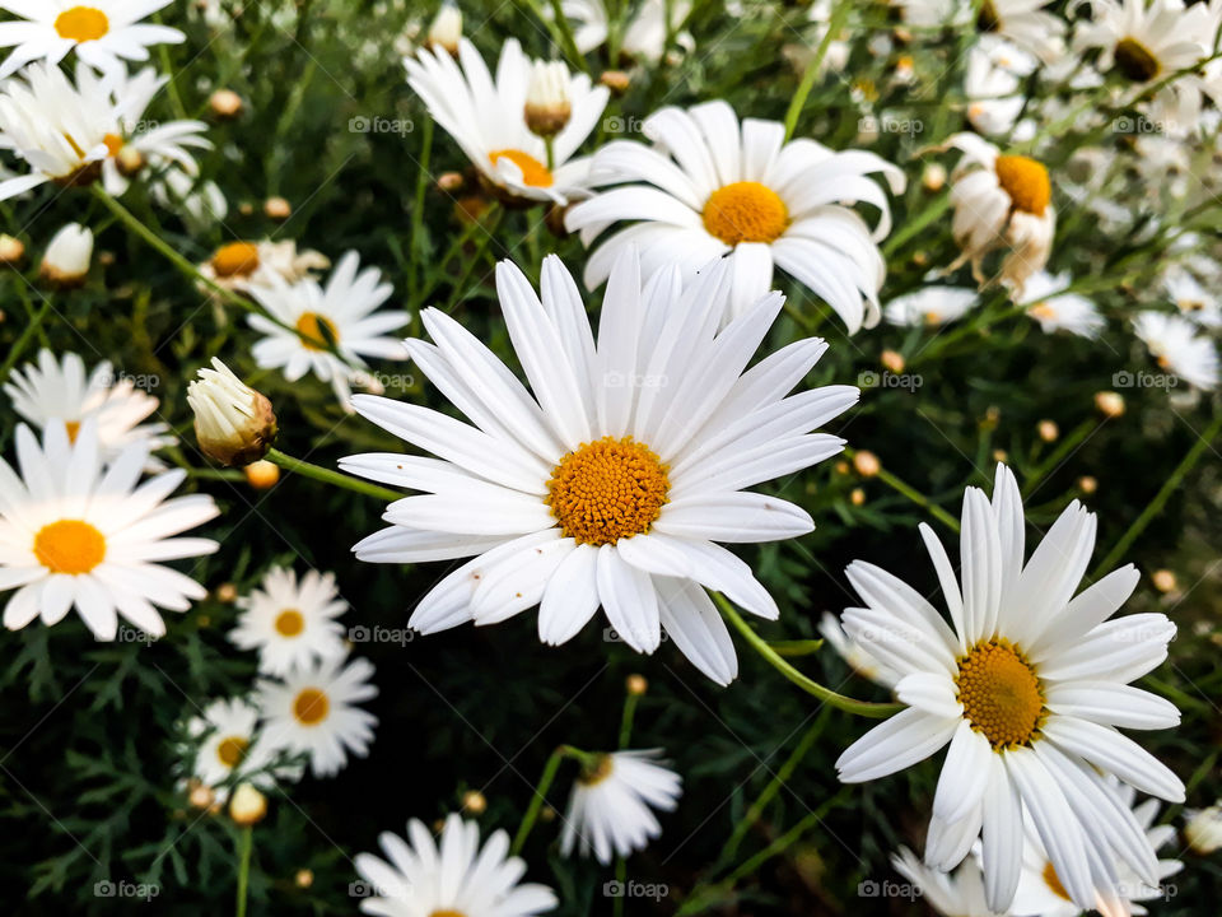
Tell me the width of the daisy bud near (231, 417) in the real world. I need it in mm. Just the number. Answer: 12
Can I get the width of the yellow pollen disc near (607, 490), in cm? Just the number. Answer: 1.5
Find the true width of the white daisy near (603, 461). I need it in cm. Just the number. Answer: 6.1
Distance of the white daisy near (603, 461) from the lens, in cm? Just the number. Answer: 14.8
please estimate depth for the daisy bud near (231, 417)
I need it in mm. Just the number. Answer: 138
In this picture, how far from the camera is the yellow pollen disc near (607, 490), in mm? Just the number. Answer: 145
